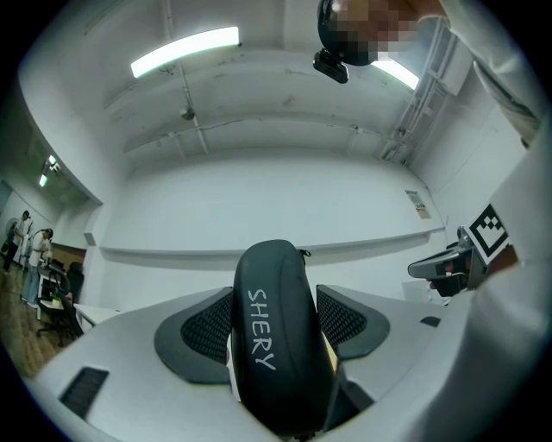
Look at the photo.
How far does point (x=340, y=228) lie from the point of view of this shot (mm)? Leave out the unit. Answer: 1210
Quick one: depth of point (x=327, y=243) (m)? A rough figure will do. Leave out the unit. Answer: 1.13
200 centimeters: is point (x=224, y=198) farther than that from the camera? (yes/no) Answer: no
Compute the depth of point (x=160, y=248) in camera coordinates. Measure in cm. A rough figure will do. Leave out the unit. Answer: 104
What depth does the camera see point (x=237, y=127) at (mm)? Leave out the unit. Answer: 1615
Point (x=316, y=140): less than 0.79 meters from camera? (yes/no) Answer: no
